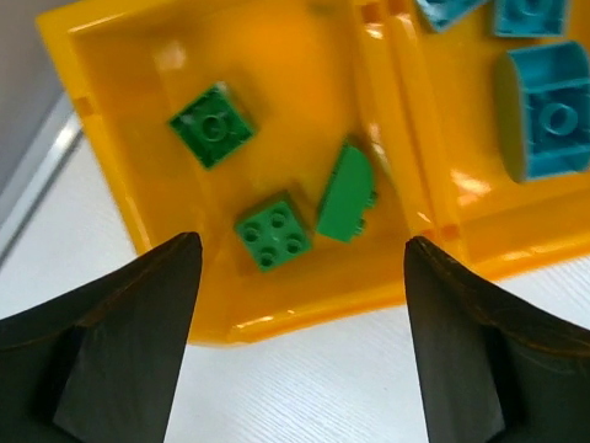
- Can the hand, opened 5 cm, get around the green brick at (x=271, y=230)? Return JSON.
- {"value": true}
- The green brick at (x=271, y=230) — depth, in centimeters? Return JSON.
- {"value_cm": 25.1}
